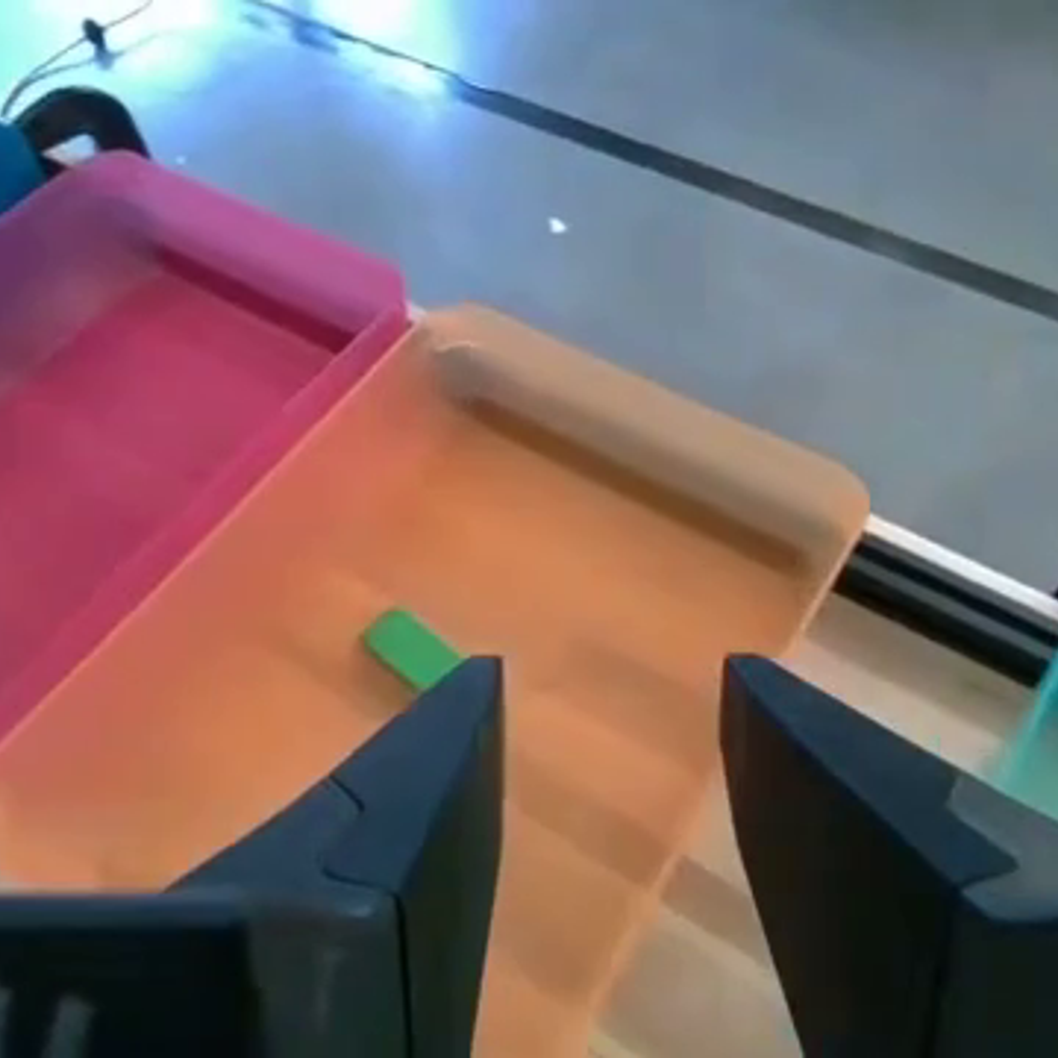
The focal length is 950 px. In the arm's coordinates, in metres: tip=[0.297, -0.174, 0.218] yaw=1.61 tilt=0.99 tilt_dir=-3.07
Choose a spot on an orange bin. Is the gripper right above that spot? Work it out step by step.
Orange bin: pixel (548, 530)
Going straight down, the gripper lands at: (605, 1027)
Offset right in the picture: about -0.017 m
Offset up in the picture: about 0.189 m
Picture right, in the arm's axes = (cos(yaw), sin(yaw)) = (cos(1.61), sin(1.61)) = (-0.039, 0.999)
Picture up, in the arm's axes = (-sin(yaw), cos(yaw)) = (-0.999, -0.039)
Move = offset right * picture right + offset up * picture up = -0.017 * (-0.039, 0.999) + 0.189 * (-0.999, -0.039) = (-0.188, -0.024) m
New position = tip + move = (0.297, -0.174) + (-0.188, -0.024) = (0.109, -0.198) m
Distance to move = sqrt((-0.188)^2 + (-0.024)^2) = 0.190 m
Lined up (within 0.02 m)? 0.190 >= 0.02, so no
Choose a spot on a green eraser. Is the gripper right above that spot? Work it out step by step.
Green eraser: pixel (409, 648)
Going straight down, the gripper lands at: (605, 1027)
Offset right in the picture: about -0.069 m
Offset up in the picture: about 0.129 m
Picture right, in the arm's axes = (cos(yaw), sin(yaw)) = (cos(1.61), sin(1.61)) = (-0.039, 0.999)
Picture up, in the arm's axes = (-sin(yaw), cos(yaw)) = (-0.999, -0.039)
Move = offset right * picture right + offset up * picture up = -0.069 * (-0.039, 0.999) + 0.129 * (-0.999, -0.039) = (-0.126, -0.074) m
New position = tip + move = (0.297, -0.174) + (-0.126, -0.074) = (0.171, -0.248) m
Distance to move = sqrt((-0.126)^2 + (-0.074)^2) = 0.146 m
Lined up (within 0.02 m)? 0.146 >= 0.02, so no
